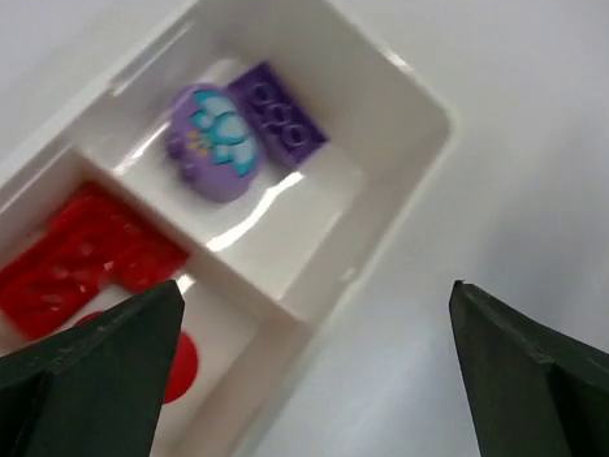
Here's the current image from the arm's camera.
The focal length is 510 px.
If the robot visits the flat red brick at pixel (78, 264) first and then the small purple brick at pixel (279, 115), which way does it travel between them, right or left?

right

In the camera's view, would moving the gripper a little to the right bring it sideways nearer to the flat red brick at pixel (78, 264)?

no

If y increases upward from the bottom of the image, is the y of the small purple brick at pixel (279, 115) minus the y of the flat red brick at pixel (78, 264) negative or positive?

positive

